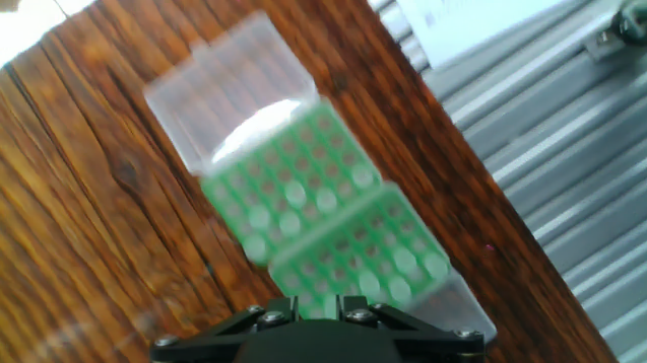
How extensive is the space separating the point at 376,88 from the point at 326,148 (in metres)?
0.158

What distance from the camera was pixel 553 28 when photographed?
48.2 cm

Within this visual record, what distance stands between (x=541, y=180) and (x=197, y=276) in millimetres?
386

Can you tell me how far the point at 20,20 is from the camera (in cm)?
48.3

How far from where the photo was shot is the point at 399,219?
35.7 cm

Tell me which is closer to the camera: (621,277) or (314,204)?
(314,204)

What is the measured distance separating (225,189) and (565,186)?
1.191 feet

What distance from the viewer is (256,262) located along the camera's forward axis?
36.0 cm

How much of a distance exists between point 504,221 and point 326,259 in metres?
0.238

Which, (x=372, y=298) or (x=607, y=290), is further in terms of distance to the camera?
(x=607, y=290)

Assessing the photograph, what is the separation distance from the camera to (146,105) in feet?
1.604

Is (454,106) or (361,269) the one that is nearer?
(361,269)

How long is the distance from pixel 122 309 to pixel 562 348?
0.483 meters

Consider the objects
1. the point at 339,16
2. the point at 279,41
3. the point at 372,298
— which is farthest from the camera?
the point at 339,16

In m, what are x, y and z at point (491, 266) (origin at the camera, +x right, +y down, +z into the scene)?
(0.182, 0.092, 0.501)

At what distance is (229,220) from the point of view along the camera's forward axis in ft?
1.184

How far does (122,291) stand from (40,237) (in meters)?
0.105

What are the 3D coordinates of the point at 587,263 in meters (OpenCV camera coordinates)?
(0.288, 0.089, 0.502)

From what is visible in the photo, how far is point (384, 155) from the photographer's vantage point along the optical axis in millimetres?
492

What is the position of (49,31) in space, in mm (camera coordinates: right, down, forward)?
(-288, -157, 483)

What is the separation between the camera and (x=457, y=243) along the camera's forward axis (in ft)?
1.636

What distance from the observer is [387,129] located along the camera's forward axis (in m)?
0.489

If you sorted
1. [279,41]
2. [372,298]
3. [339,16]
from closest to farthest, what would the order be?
[372,298]
[279,41]
[339,16]
